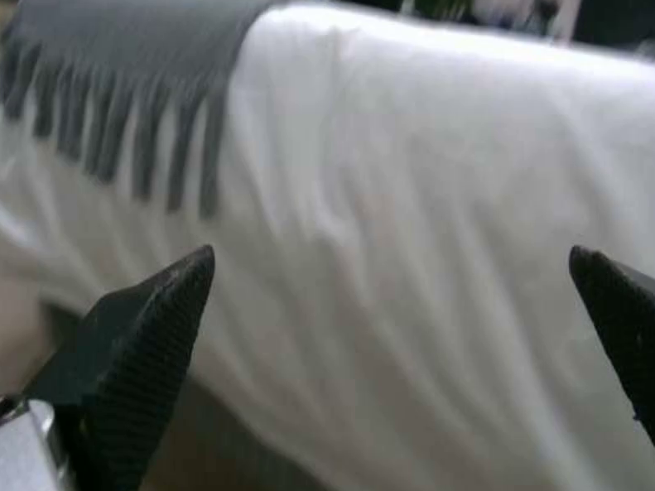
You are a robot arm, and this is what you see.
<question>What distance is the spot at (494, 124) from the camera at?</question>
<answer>248 mm</answer>
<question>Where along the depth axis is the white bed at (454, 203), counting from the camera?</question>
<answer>258 mm</answer>
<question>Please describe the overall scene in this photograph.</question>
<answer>The photograph is a blurry close view of white fabric that hangs in soft folds over the side of what appears to be a bed or a similar piece of furniture. A grey textile with a fringed edge lies across the upper left part of it. Dark, ridged gripper fingers are visible at the left and right edges of the frame.</answer>
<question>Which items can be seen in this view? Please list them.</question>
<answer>White draped fabric, a grey fringed textile, and dark gripper fingers.</answer>
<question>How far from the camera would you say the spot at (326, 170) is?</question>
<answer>308 mm</answer>
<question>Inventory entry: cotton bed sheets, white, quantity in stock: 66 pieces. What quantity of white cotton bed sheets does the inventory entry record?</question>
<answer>66 pieces.</answer>
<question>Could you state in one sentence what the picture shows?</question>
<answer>The picture shows dark gripper fingers in front of draped white fabric, with a grey fringed cloth laid over part of it.</answer>
